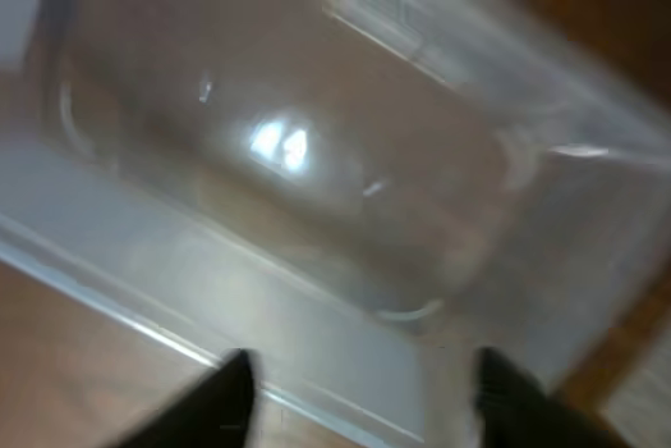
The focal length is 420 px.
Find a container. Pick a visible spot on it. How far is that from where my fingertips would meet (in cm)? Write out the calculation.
Where the fingertips would meet: at (358, 381), depth ~ 9.5 cm
Container: at (350, 186), depth ~ 26.9 cm
Ahead = object depth - fingertip depth = 26.9 - 9.5 = 17.4 cm
Right of the fingertips ~ -0.5 cm
Down from the fingertips ~ -6.2 cm
Straight-line distance = sqrt(ahead**2 + right**2 + down**2) = sqrt(17.4**2 + (-0.5)**2 + (-6.2)**2) = 18.5 cm
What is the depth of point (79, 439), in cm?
33.3
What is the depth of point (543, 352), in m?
0.297
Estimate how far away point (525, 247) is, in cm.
27.6
